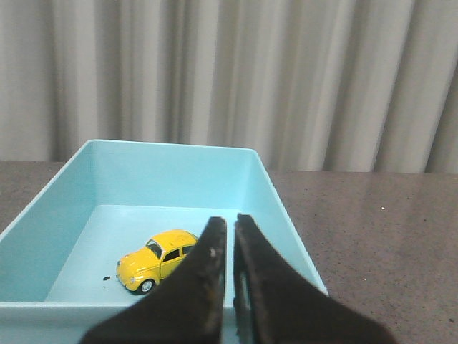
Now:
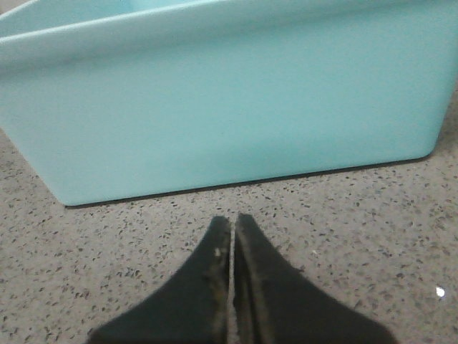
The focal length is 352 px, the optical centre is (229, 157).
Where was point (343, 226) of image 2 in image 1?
out of view
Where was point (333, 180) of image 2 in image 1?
out of view
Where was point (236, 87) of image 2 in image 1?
out of view
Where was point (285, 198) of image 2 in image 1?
out of view
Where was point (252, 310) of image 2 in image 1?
on the gripper
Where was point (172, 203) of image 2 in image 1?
out of view
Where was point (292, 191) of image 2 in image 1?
out of view
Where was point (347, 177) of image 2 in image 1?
out of view
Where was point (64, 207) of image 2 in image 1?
out of view
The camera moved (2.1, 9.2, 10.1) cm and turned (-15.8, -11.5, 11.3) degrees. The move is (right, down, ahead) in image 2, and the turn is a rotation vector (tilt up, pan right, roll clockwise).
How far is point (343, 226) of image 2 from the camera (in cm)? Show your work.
In image 1: out of view, so can't triangulate
Estimated depth ~ 17.2 cm
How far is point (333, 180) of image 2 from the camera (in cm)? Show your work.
In image 1: out of view, so can't triangulate
Estimated depth ~ 19.9 cm
